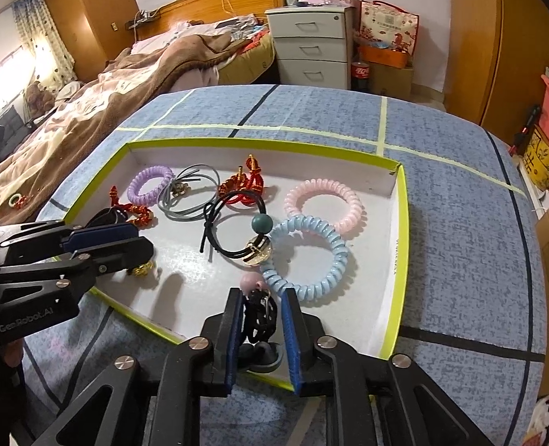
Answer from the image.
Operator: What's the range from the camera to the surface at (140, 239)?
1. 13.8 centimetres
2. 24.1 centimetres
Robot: 1
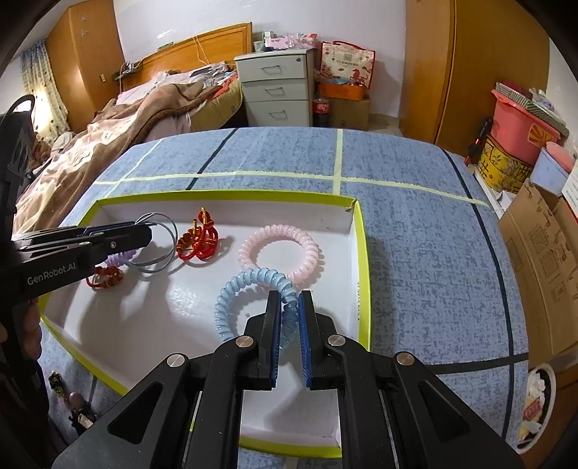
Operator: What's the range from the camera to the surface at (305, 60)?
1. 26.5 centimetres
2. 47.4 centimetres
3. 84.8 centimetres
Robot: 3
